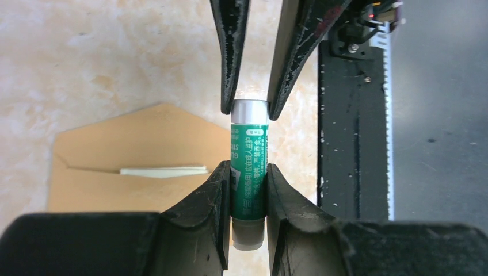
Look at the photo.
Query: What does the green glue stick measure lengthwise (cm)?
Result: 7.6 cm
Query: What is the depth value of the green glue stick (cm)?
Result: 11.9 cm
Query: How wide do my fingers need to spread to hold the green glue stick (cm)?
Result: 1.7 cm
